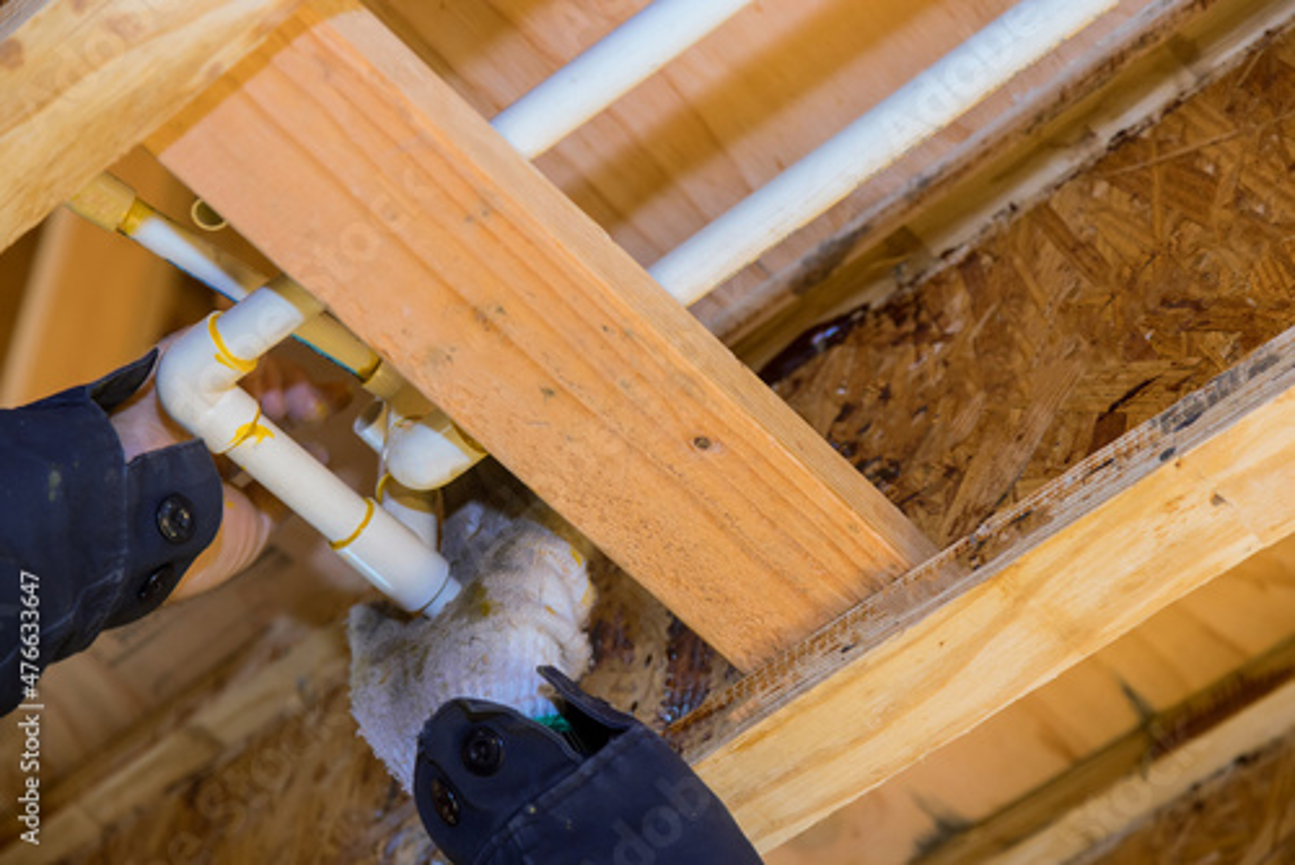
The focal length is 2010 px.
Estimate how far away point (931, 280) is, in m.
0.881
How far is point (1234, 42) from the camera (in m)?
0.825
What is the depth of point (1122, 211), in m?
0.829
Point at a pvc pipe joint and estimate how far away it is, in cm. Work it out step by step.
Pixel: (281, 454)
Endpoints: (192, 327), (431, 615)
Apparent size = sqrt((431 - 192)^2 + (615 - 327)^2) = 374 px
Physical size: about 14.5 cm
Distance from the camera = focal length * physical size / apparent size = 2010 * 14.5 / 374 = 77.9 cm
